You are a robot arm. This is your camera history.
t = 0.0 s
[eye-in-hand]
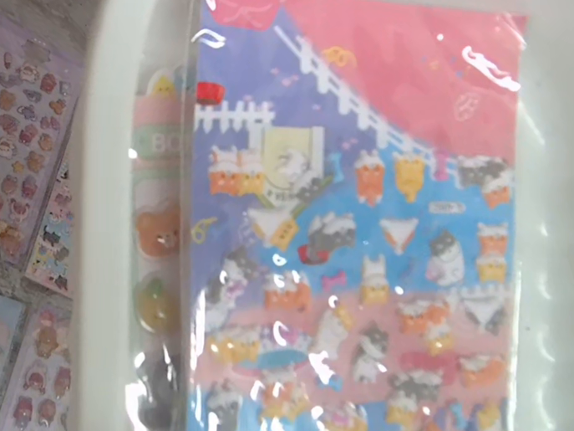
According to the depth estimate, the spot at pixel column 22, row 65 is 43 cm from the camera.
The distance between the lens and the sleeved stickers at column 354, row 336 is 15 cm.
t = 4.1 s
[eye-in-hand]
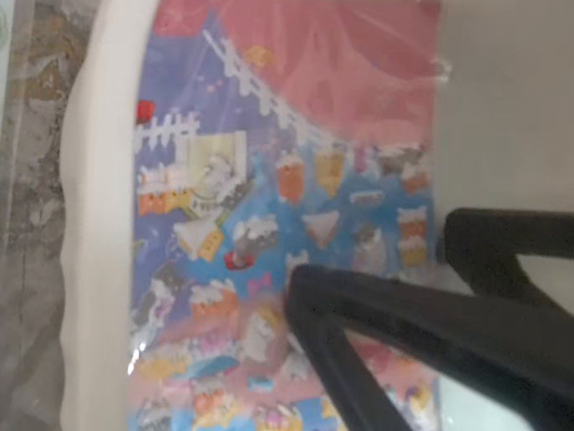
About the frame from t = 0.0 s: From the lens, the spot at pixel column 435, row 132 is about 15 cm away.
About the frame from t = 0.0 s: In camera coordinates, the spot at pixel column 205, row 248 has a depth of 13 cm.
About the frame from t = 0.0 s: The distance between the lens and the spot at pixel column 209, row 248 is 13 cm.
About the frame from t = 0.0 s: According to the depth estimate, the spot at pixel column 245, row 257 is 13 cm from the camera.
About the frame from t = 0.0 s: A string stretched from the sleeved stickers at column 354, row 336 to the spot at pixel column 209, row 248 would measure 4 cm.
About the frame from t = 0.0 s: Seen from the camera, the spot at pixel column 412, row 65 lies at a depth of 15 cm.
